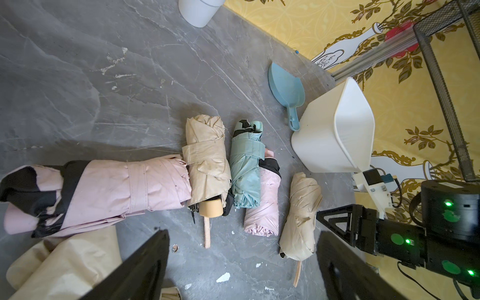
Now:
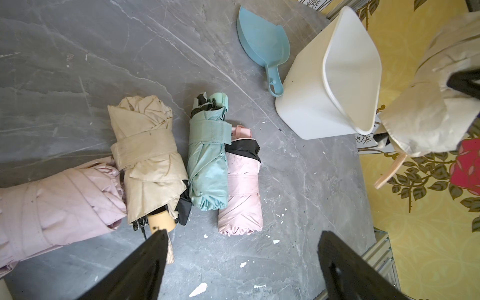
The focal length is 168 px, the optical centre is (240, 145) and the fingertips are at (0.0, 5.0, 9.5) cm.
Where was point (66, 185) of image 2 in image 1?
[161, 167]
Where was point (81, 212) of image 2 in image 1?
[169, 187]
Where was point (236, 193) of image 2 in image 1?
[263, 199]
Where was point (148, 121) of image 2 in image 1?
[214, 133]
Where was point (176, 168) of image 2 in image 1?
[227, 170]
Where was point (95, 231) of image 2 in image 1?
[173, 204]
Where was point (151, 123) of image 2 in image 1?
[215, 135]
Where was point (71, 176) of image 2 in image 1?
[163, 162]
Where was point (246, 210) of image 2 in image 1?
[269, 214]
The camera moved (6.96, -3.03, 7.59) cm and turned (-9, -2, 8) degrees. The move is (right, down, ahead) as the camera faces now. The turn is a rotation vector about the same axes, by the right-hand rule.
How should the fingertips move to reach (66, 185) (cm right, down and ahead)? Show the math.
In image 1: (161, 167)
Lens distortion: small
Corrected for the turn = (161, 167) rotated by (9, 2, -8) degrees = (171, 150)
Parallax in x = 171 - 66 = 105 px
Pixels from centre = 171 - 240 = -69 px
Depth = (focal length * move right - pixels from centre * move ahead) / parallax = (168 * 6.96 - (-69) * 7.59) / 105 = (1169.28 - (-523.71)) / 105 = 1692.99 / 105 = 16.1 cm
Right of the camera: about -16.8 cm
Down from the camera: about 3.6 cm
From the fingertips = (right, down, depth) - fingertips = (-16.8, 3.6, 16.1) - (0.0, 5.0, 9.5) = (-16.8, -1.4, 6.6) cm
If I closed now, would that point be between the fingertips? no
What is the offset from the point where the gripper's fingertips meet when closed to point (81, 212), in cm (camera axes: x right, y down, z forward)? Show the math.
In image 1: (169, 187)
Lens distortion: small
Corrected for the turn = (169, 187) rotated by (9, 2, -8) degrees = (182, 168)
Parallax in x = 182 - 81 = 101 px
Pixels from centre = 182 - 240 = -58 px
Depth = (focal length * move right - pixels from centre * move ahead) / parallax = (168 * 6.96 - (-58) * 7.59) / 101 = (1169.28 - (-440.22)) / 101 = 1609.5 / 101 = 15.9 cm
Right of the camera: about -15.2 cm
Down from the camera: about 5.9 cm
From the fingertips = (right, down, depth) - fingertips = (-15.2, 5.9, 15.9) - (0.0, 5.0, 9.5) = (-15.2, 0.9, 6.4) cm
If I closed now, would that point be between the fingertips? no
